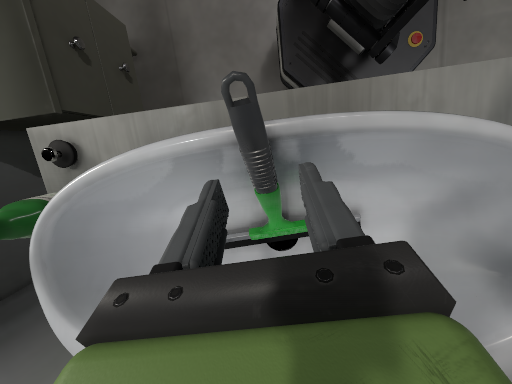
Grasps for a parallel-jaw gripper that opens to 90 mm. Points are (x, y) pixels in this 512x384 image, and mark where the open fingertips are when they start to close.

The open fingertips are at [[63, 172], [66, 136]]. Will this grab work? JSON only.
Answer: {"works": true}

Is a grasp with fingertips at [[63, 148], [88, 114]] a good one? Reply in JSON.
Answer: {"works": false, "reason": "finger_hits_object"}

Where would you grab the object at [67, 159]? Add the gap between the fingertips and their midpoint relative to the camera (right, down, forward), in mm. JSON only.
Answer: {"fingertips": [[58, 132], [68, 174]], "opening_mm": 62, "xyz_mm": [-290, -57, 323]}

